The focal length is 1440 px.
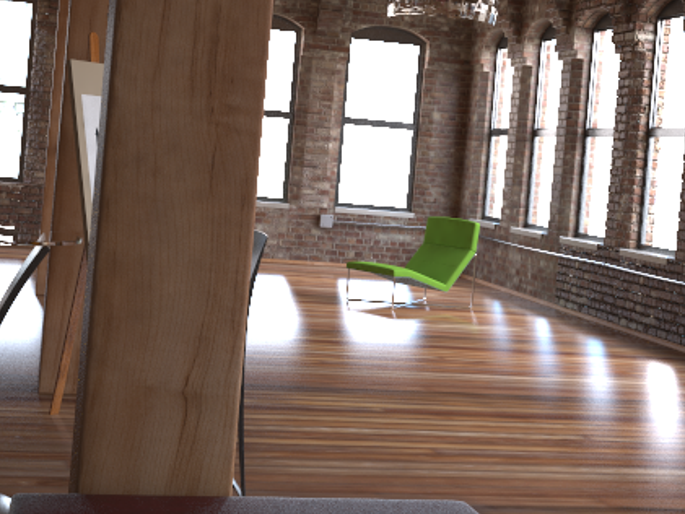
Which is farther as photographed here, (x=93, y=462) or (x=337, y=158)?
(x=337, y=158)

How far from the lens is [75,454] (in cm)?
285

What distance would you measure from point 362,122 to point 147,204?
14.2m

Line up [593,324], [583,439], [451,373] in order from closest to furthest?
1. [583,439]
2. [451,373]
3. [593,324]

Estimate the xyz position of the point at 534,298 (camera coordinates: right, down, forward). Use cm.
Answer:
(191, 41, 1424)

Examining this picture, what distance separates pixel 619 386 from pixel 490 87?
814 centimetres

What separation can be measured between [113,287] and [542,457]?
3984 mm

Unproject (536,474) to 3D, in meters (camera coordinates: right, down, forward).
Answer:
(0.81, 0.91, 6.05)

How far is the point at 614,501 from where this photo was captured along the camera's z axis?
564 cm

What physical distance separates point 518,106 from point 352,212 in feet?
8.66

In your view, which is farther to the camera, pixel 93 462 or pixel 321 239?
pixel 321 239

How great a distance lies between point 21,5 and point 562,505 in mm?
11966

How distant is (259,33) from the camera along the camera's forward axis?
2754mm

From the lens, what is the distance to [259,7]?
275 centimetres

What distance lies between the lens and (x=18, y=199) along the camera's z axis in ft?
52.5

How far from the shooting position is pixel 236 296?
2.79 m

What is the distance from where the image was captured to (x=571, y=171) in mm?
13660

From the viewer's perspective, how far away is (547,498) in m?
5.61

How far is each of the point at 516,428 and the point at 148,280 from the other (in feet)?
15.0

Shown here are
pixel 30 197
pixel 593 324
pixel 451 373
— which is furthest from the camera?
pixel 30 197

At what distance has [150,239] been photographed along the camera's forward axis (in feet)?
9.00

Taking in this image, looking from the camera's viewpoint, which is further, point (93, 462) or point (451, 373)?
point (451, 373)

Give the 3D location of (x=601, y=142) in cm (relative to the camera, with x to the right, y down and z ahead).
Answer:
(241, -107, 1324)
